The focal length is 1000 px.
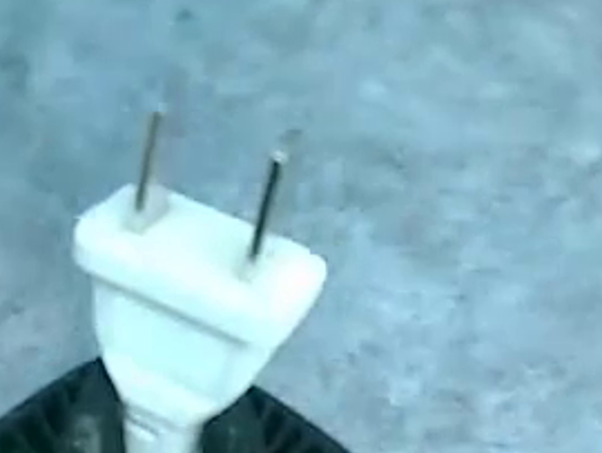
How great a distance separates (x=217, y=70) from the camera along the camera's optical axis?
0.497ft

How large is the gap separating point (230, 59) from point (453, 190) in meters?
0.042

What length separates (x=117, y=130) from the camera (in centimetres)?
15.5

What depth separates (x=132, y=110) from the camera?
15.3cm

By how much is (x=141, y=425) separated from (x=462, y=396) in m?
0.078

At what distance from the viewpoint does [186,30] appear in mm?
148

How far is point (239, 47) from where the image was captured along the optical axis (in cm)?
15.0

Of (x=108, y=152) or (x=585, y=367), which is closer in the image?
(x=108, y=152)

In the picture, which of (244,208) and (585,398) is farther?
(585,398)

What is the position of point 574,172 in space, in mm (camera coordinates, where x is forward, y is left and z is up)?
(163, -43, 8)

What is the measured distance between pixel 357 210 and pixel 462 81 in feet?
0.086

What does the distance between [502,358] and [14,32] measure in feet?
0.323

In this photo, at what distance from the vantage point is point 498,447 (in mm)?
188

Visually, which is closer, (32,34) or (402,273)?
(32,34)

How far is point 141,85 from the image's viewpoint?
152 millimetres

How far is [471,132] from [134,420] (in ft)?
0.233

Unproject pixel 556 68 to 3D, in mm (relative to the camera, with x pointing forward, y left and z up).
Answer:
(154, -38, 24)

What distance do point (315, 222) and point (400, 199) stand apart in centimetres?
1.4

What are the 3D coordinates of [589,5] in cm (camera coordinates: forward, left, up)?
(15.0, -4.2, 3.2)

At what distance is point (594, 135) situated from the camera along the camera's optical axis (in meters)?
0.160

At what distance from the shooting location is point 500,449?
0.188 metres
